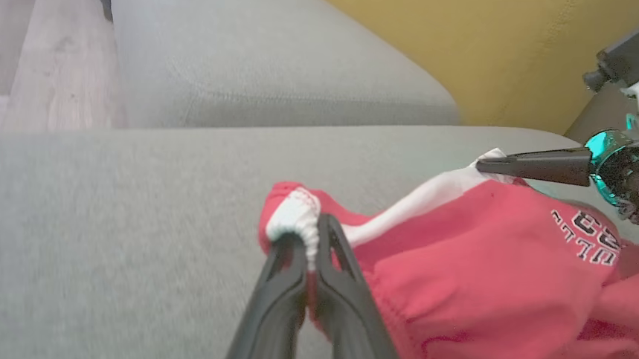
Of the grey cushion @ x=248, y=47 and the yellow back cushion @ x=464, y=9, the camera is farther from the yellow back cushion.
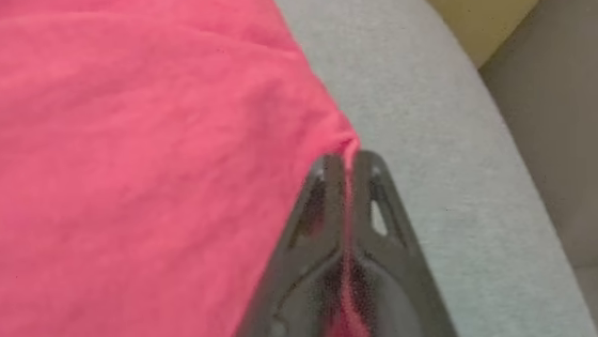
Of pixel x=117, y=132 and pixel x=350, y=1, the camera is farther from pixel x=350, y=1.
